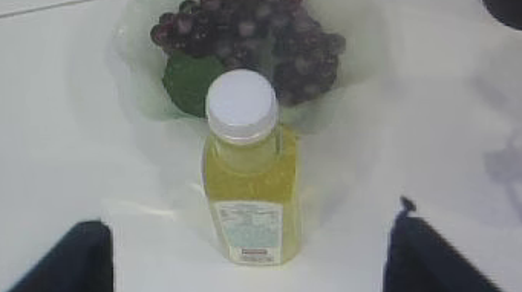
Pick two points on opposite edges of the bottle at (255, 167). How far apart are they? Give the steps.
Actual size ≈ 5.9 cm
Edges: (202, 170), (296, 166)
Size in pixels = √((296 - 202)² + (170 - 166)²) = 94 px
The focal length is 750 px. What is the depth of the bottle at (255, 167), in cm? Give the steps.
Depth = focal length × actual size / size in pixels = 750 × 5.9 / 94 = 47.1 cm
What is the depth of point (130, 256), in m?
0.59
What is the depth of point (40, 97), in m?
0.68
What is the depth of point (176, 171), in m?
0.62
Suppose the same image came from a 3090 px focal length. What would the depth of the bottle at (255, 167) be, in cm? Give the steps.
Depth = focal length × actual size / size in pixels = 3090 × 5.9 / 94 = 193.9 cm
